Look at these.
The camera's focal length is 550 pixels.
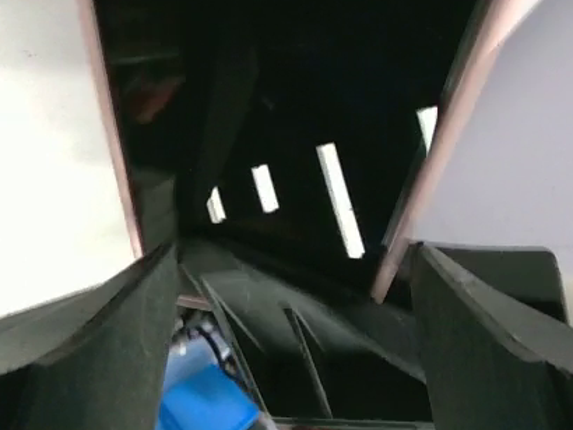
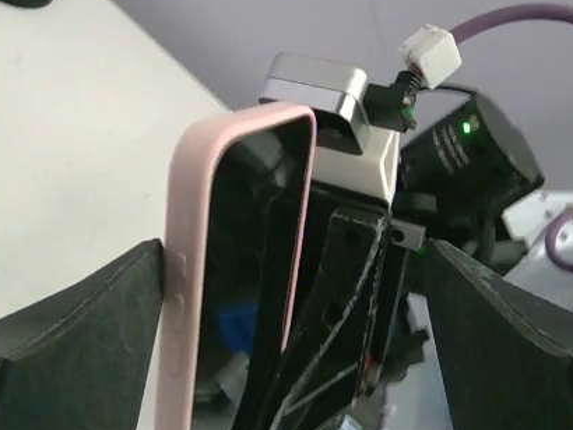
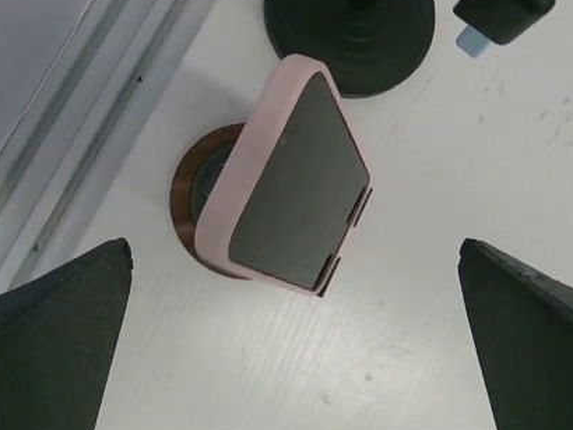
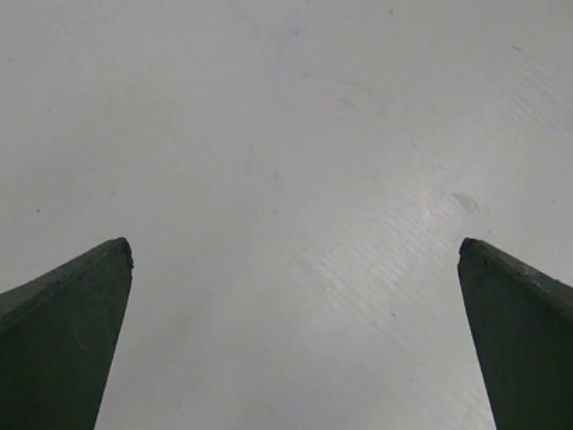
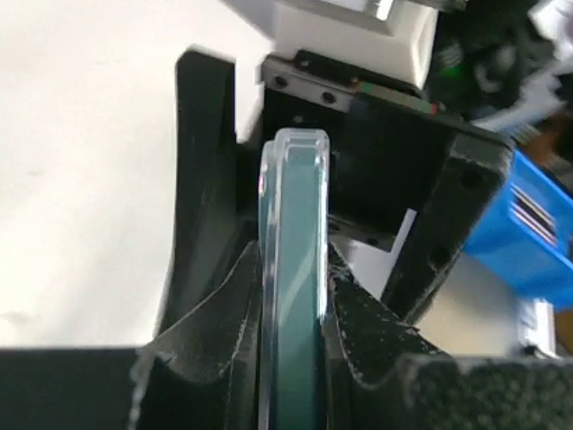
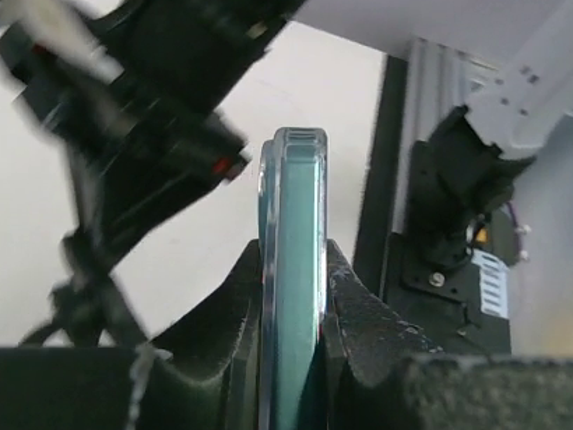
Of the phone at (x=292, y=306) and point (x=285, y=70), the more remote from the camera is point (x=285, y=70).
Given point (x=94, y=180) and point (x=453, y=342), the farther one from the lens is point (x=453, y=342).
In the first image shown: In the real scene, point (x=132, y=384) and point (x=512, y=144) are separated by 69.2 cm, point to point.
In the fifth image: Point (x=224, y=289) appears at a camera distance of 10.8 cm.
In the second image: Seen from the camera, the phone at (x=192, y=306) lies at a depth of 14.6 cm.
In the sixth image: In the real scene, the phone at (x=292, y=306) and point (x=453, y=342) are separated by 46.1 cm, point to point.
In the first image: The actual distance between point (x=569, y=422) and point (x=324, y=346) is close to 11.6 cm.
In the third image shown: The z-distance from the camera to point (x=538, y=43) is 37.5 cm.
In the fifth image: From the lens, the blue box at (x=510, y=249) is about 81.3 cm away.
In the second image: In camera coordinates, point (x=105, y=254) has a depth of 51.8 cm.
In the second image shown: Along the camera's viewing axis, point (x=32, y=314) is 9.6 cm out.
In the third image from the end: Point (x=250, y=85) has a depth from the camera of 41.6 cm.
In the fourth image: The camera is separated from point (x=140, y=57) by 42.3 cm.
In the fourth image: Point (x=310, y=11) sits 42.7 cm from the camera.
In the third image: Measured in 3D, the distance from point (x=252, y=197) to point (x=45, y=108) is 21.9 cm.
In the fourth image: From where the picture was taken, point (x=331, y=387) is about 37.3 cm away.
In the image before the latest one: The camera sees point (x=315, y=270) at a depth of 10.1 cm.
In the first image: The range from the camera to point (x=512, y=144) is 70.6 cm.
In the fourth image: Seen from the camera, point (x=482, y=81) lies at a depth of 41.1 cm.
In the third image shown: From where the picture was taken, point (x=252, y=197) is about 16.2 cm away.
